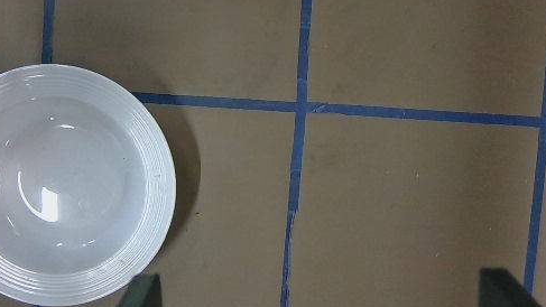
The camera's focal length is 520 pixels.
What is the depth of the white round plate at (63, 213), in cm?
48.3
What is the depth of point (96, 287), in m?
0.482
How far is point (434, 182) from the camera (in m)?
0.507
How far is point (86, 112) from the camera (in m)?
0.480
